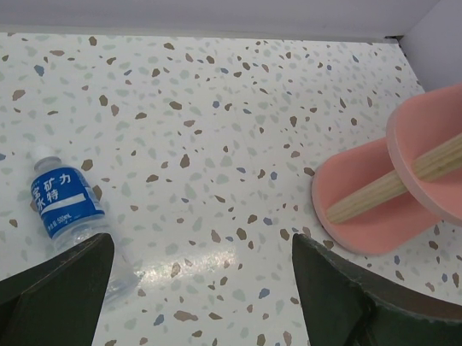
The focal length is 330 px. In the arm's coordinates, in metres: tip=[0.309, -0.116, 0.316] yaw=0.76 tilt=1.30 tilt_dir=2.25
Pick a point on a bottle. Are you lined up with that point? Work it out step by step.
Bottle: at (71, 212)
Where the gripper would land if lowered vertically: (141, 308)
Gap right in the picture ≈ -0.091 m
Gap up in the picture ≈ 0.092 m
Picture right, in the arm's axes = (cos(yaw), sin(yaw)) = (cos(0.76), sin(0.76)) = (0.725, 0.689)
Picture up, in the arm's axes = (-sin(yaw), cos(yaw)) = (-0.689, 0.725)
Move = gap right × picture right + gap up × picture up = -0.091 × (0.725, 0.689) + 0.092 × (-0.689, 0.725) = (-0.129, 0.004) m
New position = tip + move = (0.309, -0.116) + (-0.129, 0.004) = (0.180, -0.112) m
Distance to move = √((-0.129)² + 0.004²) = 0.129 m
Lined up (within 0.02 m)? 0.129 ≥ 0.02, so no
